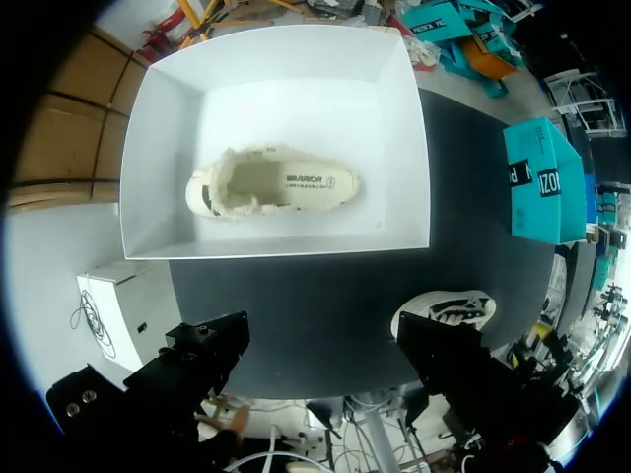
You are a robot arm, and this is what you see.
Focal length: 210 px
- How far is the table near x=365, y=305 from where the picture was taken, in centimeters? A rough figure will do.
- 35 cm
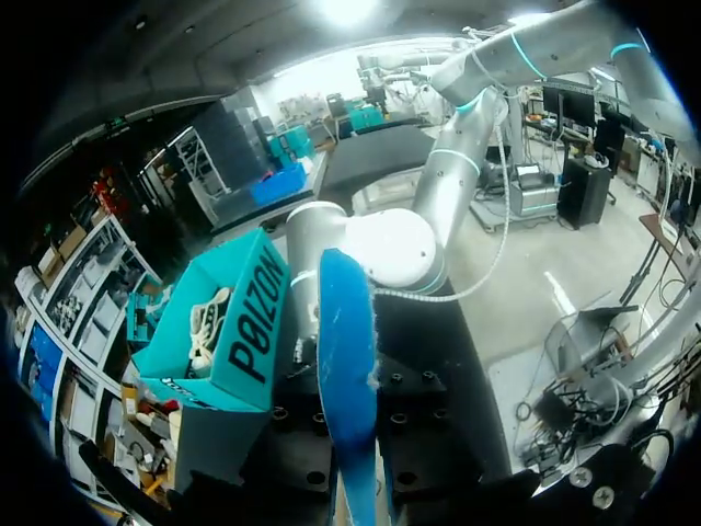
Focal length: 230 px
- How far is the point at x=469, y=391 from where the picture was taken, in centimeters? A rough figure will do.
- 31 cm
